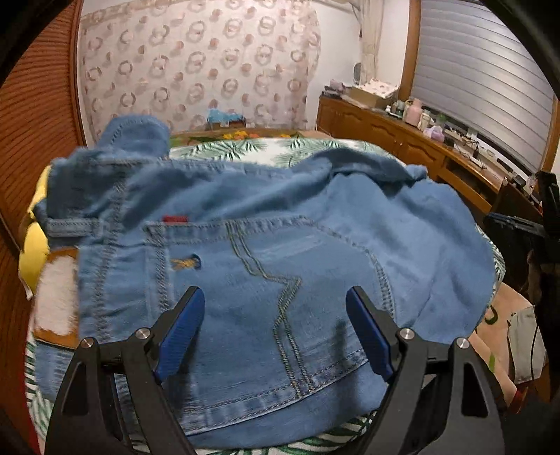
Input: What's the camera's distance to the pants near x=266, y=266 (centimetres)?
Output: The pants near x=266, y=266 sits about 14.3 centimetres away.
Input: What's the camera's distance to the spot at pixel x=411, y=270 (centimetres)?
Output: The spot at pixel x=411, y=270 sits about 15.1 centimetres away.
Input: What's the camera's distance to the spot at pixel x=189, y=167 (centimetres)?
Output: The spot at pixel x=189, y=167 sits about 16.6 centimetres away.
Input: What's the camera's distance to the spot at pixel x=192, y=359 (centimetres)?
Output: The spot at pixel x=192, y=359 sits about 9.3 centimetres away.
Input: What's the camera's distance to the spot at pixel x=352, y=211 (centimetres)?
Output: The spot at pixel x=352, y=211 sits about 21.4 centimetres away.
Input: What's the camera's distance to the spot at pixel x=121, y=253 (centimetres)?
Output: The spot at pixel x=121, y=253 sits about 12.1 centimetres away.
